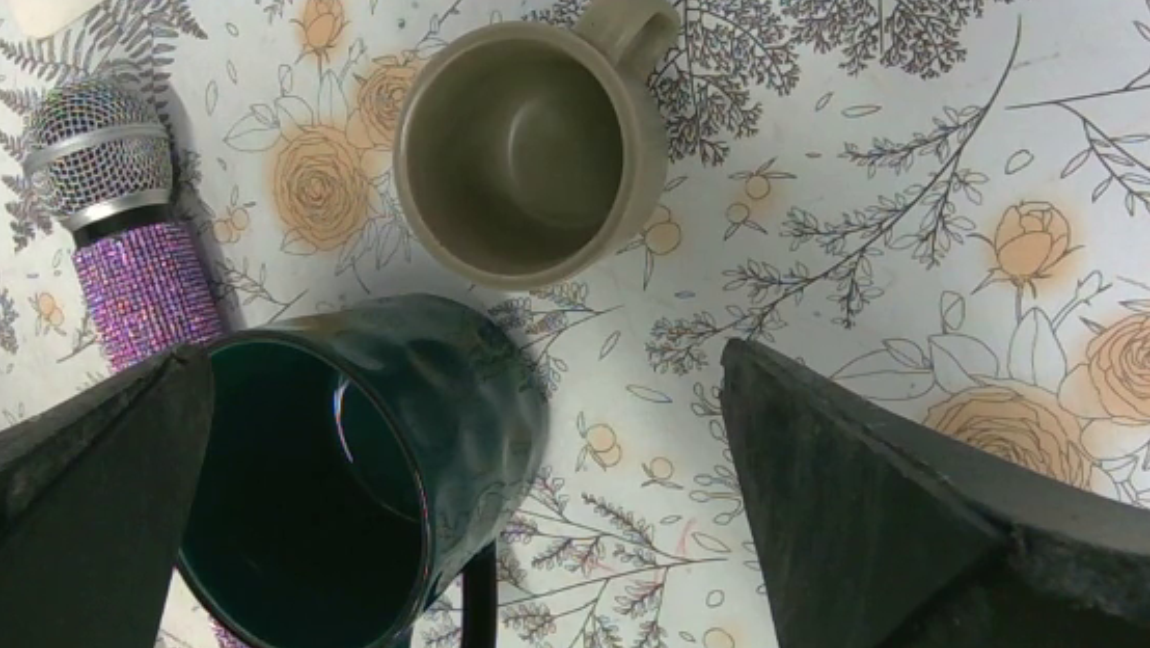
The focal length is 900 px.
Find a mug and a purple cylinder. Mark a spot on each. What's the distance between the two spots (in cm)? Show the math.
Mug: pixel (530, 146), depth ≈ 26.8 cm
Purple cylinder: pixel (140, 268), depth ≈ 30.6 cm
Offset in the image plane ≈ 13.6 cm
Depth offset = 30.6 - 26.8 = 3.8 cm
Distance = sqrt(offset in the image plane^2 + depth offset^2) = sqrt(13.6^2 + 3.8^2) = 14.1 cm
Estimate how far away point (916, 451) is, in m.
0.094
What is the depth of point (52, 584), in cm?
9.3
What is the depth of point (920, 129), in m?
0.229
